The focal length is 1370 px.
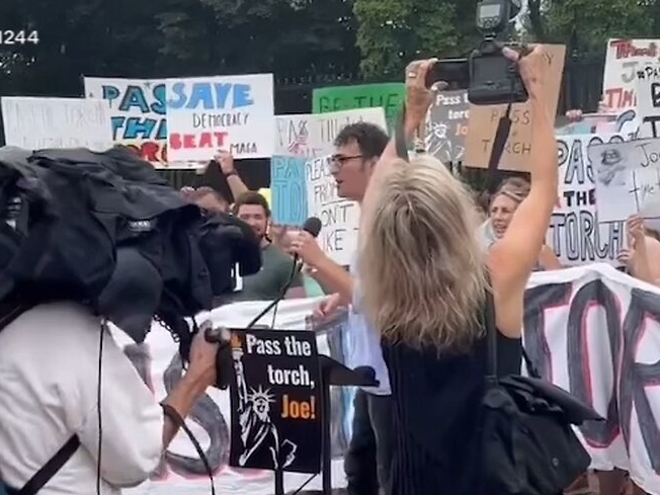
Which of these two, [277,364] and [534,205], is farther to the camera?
[277,364]

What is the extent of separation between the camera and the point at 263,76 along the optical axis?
9.04m

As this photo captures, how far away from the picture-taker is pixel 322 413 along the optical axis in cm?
404

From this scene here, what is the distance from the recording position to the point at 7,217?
10.0 ft

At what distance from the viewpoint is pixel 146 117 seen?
9.52m

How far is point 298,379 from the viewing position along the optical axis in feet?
13.4

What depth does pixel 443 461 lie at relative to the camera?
3.26m

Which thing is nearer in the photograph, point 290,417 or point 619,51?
point 290,417

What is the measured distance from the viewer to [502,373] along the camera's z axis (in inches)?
130

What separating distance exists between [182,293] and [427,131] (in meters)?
4.02

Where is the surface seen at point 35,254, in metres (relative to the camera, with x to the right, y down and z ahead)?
(-0.61, 0.02, 2.93)

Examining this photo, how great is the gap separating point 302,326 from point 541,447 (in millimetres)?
3492

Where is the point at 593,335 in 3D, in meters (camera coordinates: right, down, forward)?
(1.20, 0.40, 6.13)

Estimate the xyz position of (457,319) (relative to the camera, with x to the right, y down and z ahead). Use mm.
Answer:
(295, 167, 3162)

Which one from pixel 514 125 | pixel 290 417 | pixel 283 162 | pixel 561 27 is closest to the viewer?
pixel 290 417

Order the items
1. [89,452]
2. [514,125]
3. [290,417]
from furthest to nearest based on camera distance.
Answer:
[514,125] > [290,417] > [89,452]

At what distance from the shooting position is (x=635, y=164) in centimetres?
667

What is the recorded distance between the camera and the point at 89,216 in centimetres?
300

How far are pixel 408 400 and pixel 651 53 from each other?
726 centimetres

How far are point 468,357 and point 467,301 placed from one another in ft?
0.47

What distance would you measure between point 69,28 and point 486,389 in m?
16.8

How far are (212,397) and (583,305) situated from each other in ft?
6.18

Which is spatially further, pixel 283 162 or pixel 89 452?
pixel 283 162
